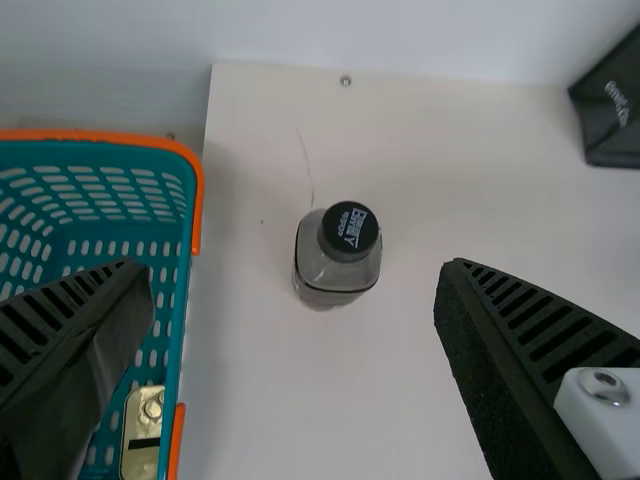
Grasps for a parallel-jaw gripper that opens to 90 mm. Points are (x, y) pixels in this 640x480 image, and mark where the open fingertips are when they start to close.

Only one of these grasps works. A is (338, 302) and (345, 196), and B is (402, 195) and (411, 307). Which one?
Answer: A

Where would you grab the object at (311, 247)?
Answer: [[332, 302], [346, 195]]

